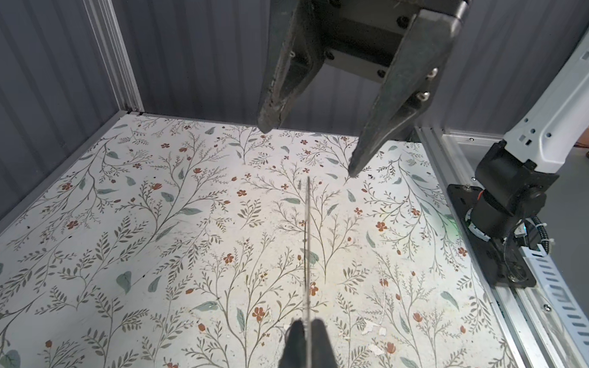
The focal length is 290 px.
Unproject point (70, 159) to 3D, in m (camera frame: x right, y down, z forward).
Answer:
(-0.428, -0.045, 0.568)

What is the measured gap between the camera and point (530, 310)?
0.39m

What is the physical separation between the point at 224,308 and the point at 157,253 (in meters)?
0.13

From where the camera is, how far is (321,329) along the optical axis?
9.0 cm

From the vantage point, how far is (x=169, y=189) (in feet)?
1.71

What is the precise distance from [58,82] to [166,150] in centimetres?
22.0

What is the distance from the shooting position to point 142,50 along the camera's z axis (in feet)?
2.19

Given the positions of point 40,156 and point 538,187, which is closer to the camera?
point 538,187

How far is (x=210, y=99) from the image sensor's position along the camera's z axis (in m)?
0.73

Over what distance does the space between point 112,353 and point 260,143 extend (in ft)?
1.36

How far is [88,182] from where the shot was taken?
1.715 feet

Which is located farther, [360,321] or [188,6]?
[188,6]

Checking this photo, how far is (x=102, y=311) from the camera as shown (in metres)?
0.37

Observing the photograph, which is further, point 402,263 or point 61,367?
point 402,263

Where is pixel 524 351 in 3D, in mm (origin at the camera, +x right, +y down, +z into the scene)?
(287, 195, 354)

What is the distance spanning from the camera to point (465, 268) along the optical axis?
43.3 centimetres

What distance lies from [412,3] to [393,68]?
3.0cm

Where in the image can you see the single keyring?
(308, 248)
